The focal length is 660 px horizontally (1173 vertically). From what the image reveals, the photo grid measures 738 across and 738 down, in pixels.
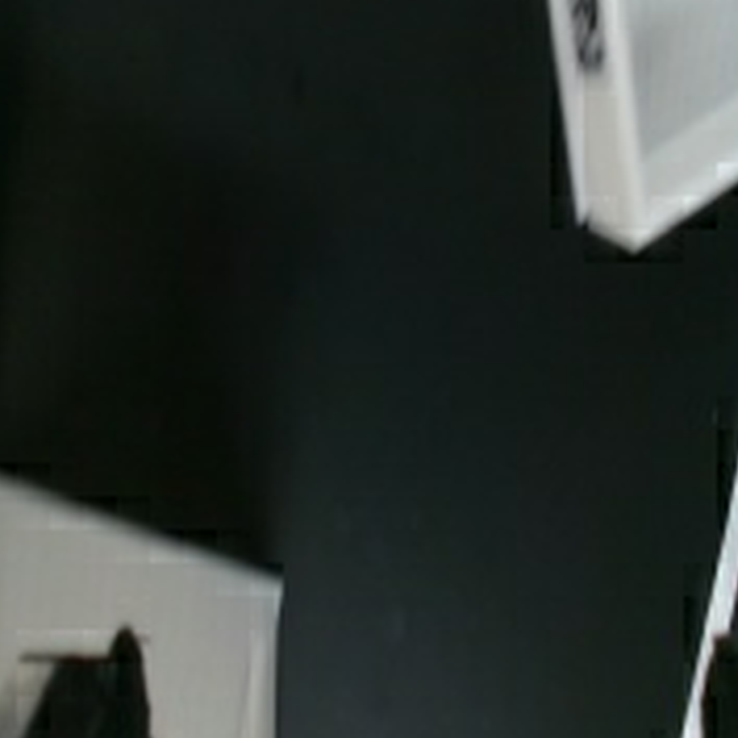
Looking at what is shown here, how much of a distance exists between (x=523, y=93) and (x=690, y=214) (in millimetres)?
73

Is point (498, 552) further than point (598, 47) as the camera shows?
Yes

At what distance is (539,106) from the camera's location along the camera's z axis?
238 mm

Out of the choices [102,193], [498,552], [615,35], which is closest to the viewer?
[615,35]

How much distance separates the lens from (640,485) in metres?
0.263

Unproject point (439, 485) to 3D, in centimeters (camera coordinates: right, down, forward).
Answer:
(2.7, 2.5, 25.2)

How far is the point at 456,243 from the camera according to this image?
24.1 cm

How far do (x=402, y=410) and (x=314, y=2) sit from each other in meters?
0.088

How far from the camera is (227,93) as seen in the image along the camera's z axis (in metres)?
0.225

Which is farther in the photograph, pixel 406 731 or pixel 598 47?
pixel 406 731

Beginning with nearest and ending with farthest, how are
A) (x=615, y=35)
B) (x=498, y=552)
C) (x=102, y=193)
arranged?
(x=615, y=35) → (x=102, y=193) → (x=498, y=552)

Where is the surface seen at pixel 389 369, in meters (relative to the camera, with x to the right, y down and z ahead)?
(0.008, 0.000, 0.243)

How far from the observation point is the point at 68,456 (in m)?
0.233

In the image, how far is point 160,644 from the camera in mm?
246

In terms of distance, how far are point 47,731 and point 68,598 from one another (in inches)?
7.13

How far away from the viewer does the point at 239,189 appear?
22.9 centimetres

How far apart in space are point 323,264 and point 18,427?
108 millimetres

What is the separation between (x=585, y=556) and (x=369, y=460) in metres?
0.092

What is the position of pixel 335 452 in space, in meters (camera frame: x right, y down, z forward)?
(-0.012, 0.017, 0.245)

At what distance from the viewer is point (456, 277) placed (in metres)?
0.242

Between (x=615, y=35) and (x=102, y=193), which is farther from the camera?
(x=102, y=193)

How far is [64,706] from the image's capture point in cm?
7.6
